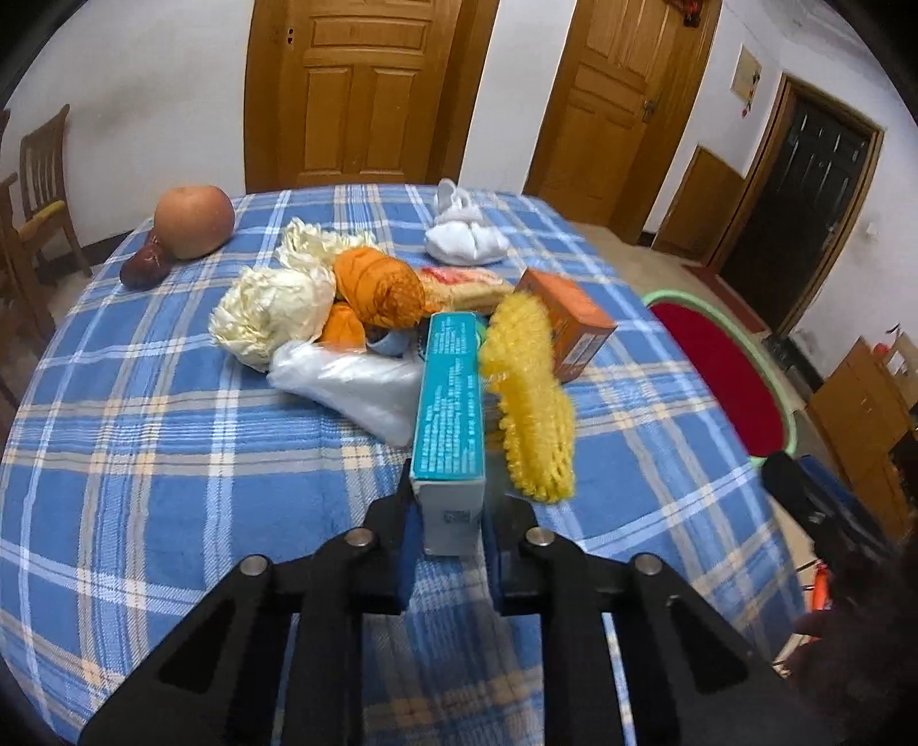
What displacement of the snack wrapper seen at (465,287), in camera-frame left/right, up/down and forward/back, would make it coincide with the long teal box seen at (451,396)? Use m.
0.007 metres to the left, then 0.058 metres down, then 0.086 metres back
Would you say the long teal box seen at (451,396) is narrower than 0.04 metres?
yes
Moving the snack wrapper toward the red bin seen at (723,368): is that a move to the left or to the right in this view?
right
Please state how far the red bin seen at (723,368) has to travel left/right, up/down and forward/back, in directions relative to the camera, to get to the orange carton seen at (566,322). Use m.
0.304 metres to the left, then 0.013 metres up, then 0.203 metres back
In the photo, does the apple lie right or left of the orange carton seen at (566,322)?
left
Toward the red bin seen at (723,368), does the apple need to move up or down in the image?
down
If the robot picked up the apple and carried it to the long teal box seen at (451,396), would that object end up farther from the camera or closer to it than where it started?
closer
